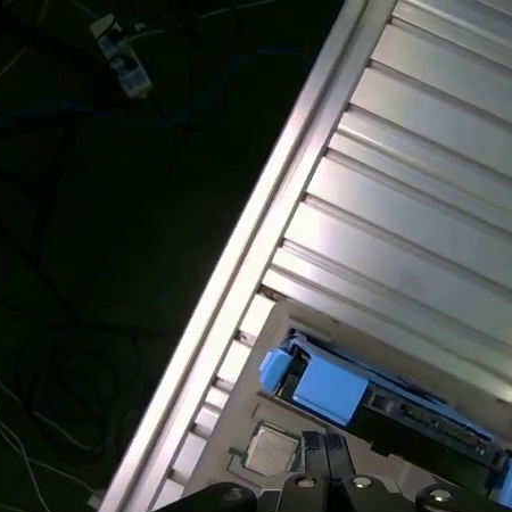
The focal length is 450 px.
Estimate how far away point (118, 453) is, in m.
1.180
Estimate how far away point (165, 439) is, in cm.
34.8
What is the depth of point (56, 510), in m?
1.183
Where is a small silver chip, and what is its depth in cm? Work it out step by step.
Location: (272, 448)
Opposite edges: (262, 473), (280, 431)
Apparent size = √((280 − 262)² + (473 − 431)²) = 46 px
Actual size ≈ 3.3 cm
Depth = focal length × actual size / apparent size = 450 × 3.3 / 46 = 32.3 cm
